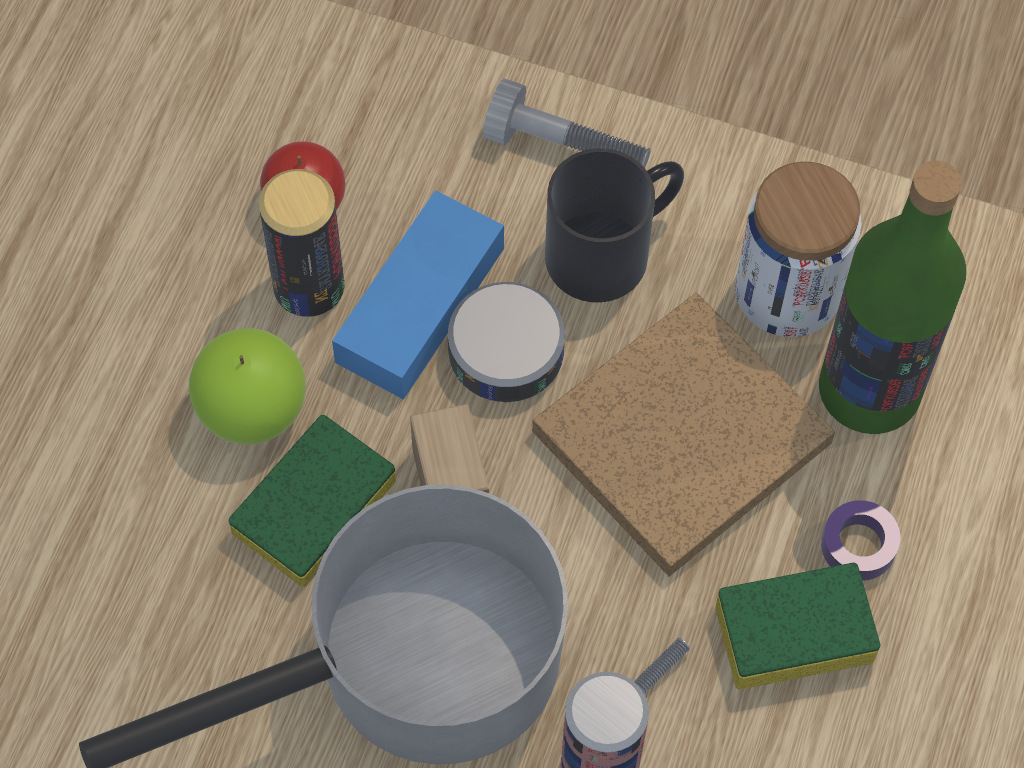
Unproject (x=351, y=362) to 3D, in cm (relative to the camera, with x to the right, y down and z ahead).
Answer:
(-11.7, -1.6, 179.9)

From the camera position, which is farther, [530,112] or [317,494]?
[530,112]

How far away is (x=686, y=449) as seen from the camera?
5.790 ft

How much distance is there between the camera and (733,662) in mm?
1700

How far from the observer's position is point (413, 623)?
172.7cm

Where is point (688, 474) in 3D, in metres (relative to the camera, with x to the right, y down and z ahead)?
(0.125, 0.064, 1.756)

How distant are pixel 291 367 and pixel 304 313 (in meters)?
0.087

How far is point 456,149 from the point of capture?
189.5 centimetres

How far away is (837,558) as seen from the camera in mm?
1734

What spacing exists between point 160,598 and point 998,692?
58.8cm

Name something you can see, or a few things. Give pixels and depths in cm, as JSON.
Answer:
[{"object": "can", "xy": [506, 342], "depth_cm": 178.6}, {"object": "bolt", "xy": [546, 125], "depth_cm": 186.7}]

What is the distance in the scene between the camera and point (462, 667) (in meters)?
1.713

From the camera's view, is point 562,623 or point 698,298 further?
point 698,298

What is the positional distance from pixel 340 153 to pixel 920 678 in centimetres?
59.0

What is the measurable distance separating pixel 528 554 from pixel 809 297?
0.276 m

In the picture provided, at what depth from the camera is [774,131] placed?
103.49 inches

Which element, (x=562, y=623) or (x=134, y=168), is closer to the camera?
(x=562, y=623)

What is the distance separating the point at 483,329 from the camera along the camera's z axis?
1.791 meters
